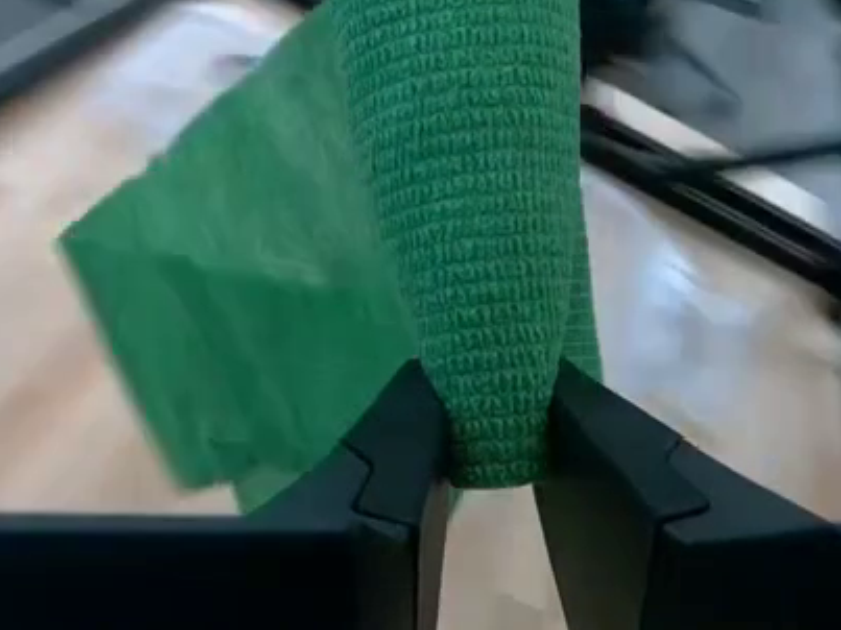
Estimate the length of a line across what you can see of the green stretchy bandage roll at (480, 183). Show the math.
Physical span ≈ 2.9 cm
Edges: (369, 189), (576, 179)
Span in pixels = √((576 - 369)² + (189 - 179)²) = 207 px
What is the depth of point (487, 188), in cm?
8.7
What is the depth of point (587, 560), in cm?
7.5
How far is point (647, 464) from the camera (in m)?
0.07
